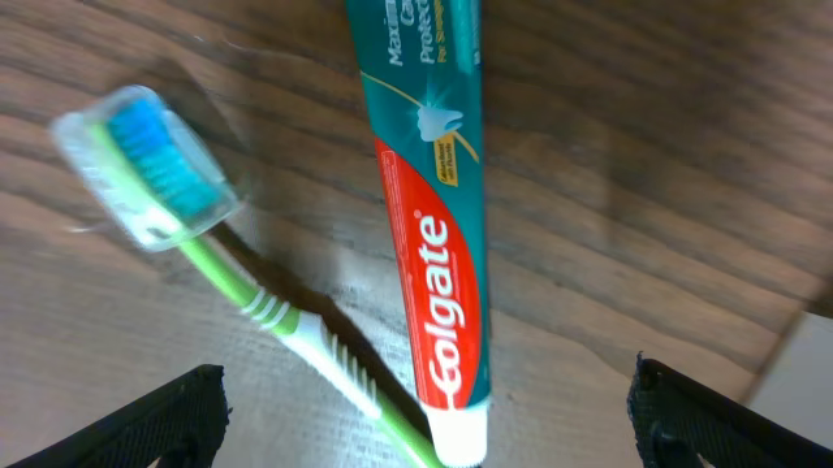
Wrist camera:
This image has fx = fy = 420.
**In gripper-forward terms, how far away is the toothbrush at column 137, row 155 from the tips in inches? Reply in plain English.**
Depth-wise, along the approach, the toothbrush at column 137, row 155 lies in front of the fingers by 1.0 inches.

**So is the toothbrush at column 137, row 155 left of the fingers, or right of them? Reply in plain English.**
Relative to my fingers, the toothbrush at column 137, row 155 is on my left.

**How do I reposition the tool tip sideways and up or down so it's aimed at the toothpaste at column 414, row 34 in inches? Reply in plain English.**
Before approaching the toothpaste at column 414, row 34, the arm must first move 0.0 inches left and 2.8 inches up.

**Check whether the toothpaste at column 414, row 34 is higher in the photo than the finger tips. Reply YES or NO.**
YES.

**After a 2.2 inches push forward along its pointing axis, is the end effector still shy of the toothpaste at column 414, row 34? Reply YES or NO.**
NO

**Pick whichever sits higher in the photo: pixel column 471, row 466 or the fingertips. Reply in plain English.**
In the photo, the fingertips appear higher than pixel column 471, row 466.

